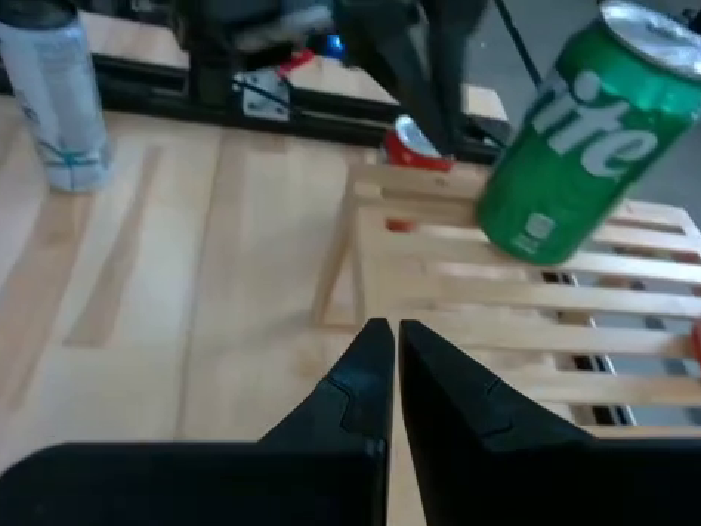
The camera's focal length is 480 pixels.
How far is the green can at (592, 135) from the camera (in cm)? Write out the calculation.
Real size ≈ 6.4 cm
Edges: (540, 86), (638, 178)
Size in the image = sqrt((638 - 540)^2 + (178 - 86)^2) = 134 px
Distance = focal length * real size / size in the image = 480 * 6.4 / 134 = 22.9 cm
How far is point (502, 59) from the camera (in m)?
2.75
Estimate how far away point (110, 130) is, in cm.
49.8
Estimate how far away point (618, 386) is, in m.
0.24
